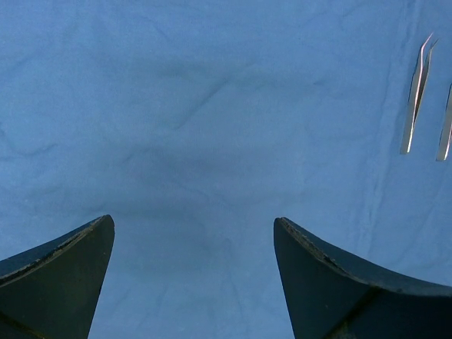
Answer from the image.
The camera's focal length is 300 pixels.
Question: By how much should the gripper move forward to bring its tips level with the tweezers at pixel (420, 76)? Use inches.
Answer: about 8.1 in

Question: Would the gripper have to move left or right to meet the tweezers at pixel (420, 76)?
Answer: right

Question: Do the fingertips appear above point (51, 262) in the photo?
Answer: yes

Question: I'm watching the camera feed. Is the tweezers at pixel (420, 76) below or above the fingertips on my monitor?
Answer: above

